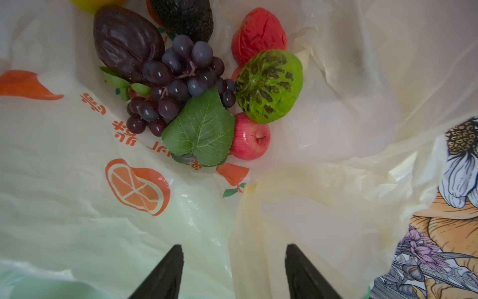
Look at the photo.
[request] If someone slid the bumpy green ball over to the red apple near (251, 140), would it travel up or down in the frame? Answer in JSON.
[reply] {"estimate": "down"}
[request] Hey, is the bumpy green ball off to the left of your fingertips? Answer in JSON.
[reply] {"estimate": false}
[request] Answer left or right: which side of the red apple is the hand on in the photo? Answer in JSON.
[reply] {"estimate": "left"}
